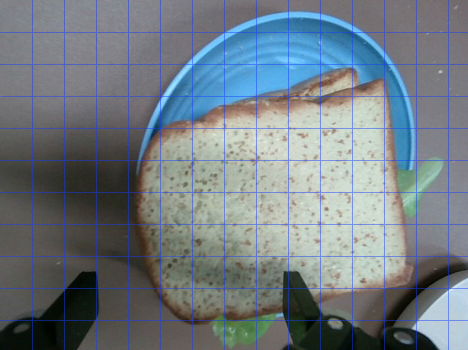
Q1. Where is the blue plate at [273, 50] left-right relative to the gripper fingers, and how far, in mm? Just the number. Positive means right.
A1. +49

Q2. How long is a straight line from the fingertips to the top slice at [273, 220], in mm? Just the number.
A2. 52

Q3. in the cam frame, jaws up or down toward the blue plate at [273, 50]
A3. up

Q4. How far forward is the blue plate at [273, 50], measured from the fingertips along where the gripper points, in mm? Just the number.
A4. 39

